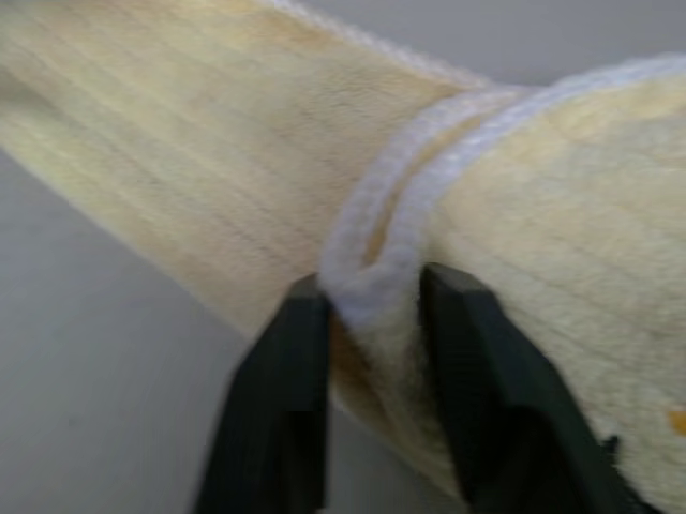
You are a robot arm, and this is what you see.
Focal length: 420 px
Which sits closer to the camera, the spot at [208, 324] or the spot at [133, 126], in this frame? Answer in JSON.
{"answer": "spot at [208, 324]"}

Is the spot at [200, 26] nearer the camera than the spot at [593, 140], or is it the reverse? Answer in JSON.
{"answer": "spot at [593, 140]"}

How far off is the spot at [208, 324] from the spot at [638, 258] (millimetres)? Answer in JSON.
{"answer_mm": 102}

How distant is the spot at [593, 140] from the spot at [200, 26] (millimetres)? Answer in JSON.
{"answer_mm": 147}

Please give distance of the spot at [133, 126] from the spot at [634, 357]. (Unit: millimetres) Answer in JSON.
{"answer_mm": 153}

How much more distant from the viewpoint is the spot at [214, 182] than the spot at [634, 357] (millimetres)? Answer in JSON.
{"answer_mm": 44}

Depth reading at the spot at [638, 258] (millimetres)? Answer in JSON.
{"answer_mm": 90}

